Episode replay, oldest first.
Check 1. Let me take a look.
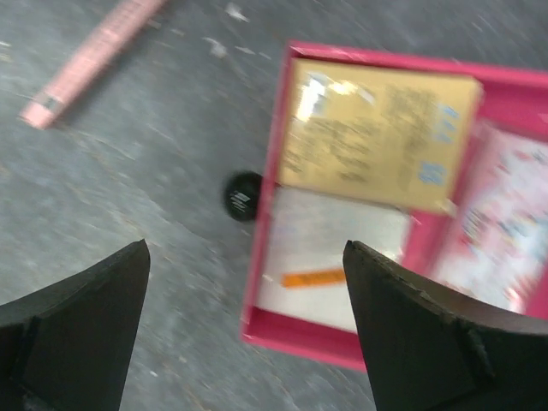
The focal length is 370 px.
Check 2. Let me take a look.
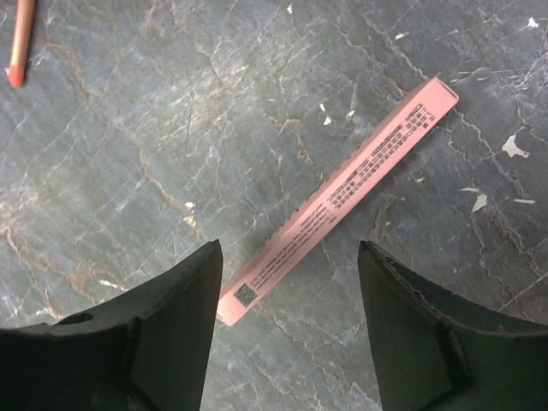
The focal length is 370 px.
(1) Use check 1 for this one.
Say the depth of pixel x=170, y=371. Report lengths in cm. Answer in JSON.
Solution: {"result_cm": 27.4}
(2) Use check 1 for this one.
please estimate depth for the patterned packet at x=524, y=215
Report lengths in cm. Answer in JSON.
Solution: {"result_cm": 20.8}
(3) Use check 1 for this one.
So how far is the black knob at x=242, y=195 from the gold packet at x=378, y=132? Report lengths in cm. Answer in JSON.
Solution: {"result_cm": 7.9}
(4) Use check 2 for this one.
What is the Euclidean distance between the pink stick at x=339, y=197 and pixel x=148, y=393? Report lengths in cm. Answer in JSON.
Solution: {"result_cm": 9.2}
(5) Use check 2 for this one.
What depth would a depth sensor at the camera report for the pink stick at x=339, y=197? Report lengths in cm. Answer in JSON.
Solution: {"result_cm": 14.1}
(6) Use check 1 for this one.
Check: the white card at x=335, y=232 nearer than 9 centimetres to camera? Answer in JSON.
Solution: {"result": false}
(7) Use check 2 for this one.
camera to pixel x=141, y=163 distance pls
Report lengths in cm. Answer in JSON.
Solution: {"result_cm": 17.7}
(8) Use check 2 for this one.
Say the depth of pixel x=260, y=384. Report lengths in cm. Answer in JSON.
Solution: {"result_cm": 18.9}
